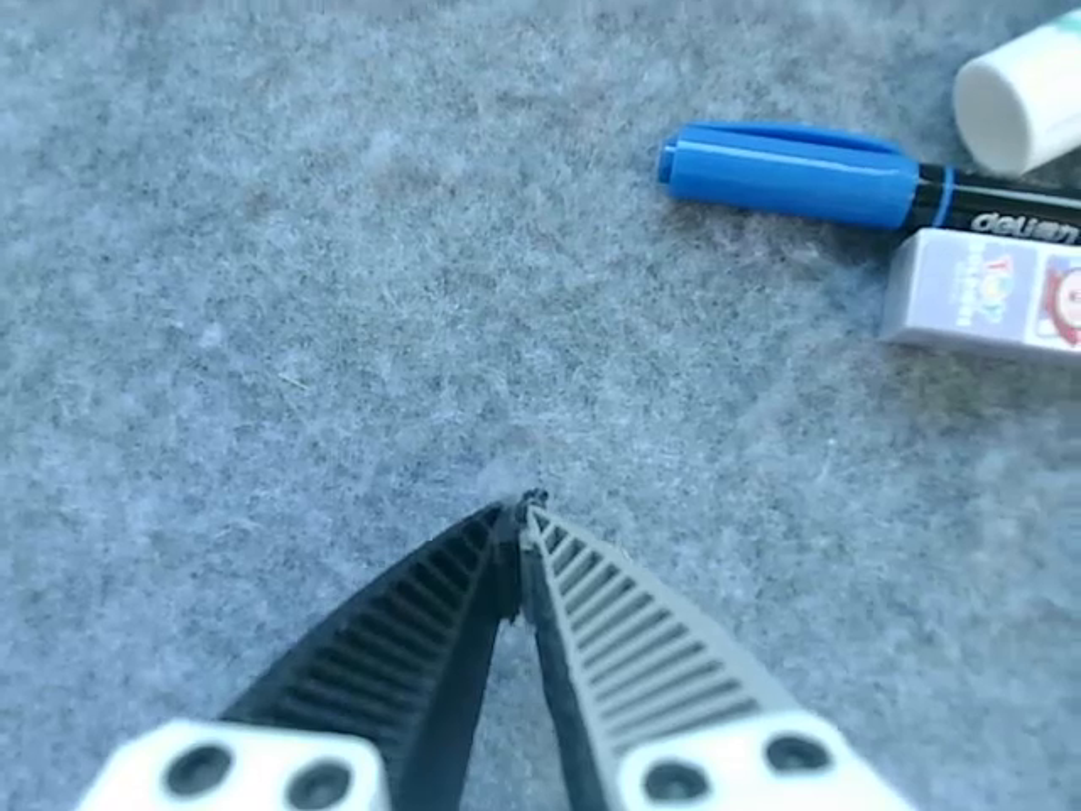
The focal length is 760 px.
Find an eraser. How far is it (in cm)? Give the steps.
Pixel: (966, 291)
Edges: (980, 352), (995, 237)
Span in the image = sqrt((995 - 980)^2 + (352 - 237)^2) = 116 px
Actual span ≈ 1.8 cm
Depth = focal length * actual span / span in the image = 760 * 1.8 / 116 = 11.8 cm
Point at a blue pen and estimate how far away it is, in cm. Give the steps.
Pixel: (798, 169)
Edges: (866, 225), (878, 141)
Span in the image = sqrt((878 - 866)^2 + (225 - 141)^2) = 85 px
Actual span ≈ 1.4 cm
Depth = focal length * actual span / span in the image = 760 * 1.4 / 85 = 12.5 cm
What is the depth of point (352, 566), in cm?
14.4
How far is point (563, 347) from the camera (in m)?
0.140
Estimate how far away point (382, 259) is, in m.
0.147
